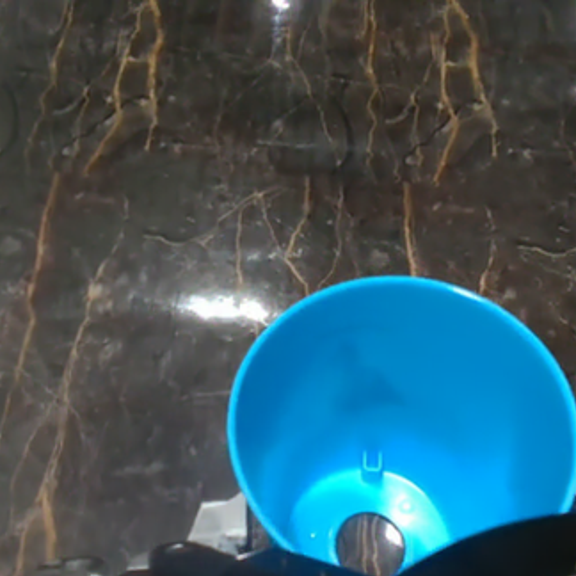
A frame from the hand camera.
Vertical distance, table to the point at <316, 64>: 0.0 centimeters
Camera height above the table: 25.3 centimeters
